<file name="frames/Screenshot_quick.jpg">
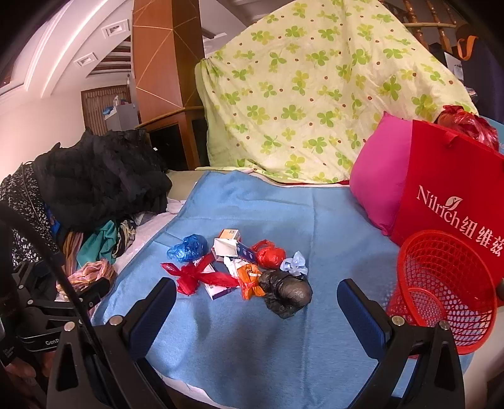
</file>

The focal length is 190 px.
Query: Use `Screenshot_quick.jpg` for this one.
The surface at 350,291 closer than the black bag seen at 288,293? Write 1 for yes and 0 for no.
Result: 1
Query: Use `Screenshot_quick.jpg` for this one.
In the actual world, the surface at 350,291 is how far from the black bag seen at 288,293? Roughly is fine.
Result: roughly 25 cm
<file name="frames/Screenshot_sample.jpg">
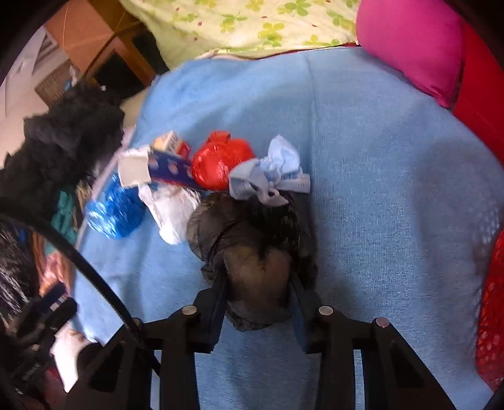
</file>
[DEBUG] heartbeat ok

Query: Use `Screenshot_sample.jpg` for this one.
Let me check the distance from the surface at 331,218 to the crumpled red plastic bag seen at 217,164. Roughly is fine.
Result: roughly 10 cm
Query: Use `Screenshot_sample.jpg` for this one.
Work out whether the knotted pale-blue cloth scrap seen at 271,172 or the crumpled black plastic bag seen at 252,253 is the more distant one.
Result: the knotted pale-blue cloth scrap
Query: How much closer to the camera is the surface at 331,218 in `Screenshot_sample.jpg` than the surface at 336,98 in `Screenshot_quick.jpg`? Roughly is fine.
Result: 67 cm
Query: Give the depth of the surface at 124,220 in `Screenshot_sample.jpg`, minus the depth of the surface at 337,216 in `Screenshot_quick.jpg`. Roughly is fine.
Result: -36 cm
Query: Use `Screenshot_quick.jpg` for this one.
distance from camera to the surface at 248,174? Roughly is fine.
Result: roughly 85 cm
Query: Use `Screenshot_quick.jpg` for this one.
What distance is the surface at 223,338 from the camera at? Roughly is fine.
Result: roughly 30 cm
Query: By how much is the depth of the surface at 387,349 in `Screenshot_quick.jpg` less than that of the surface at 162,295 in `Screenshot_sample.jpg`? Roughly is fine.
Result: 12 cm
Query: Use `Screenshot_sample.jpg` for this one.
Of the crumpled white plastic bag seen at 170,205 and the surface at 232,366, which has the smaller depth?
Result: the surface at 232,366
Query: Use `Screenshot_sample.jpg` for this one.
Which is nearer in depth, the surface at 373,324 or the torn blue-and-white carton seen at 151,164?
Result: the surface at 373,324
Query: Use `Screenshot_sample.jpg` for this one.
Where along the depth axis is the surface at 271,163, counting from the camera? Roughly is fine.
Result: roughly 14 cm
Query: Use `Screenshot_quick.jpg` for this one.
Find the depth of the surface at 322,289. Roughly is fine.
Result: roughly 36 cm
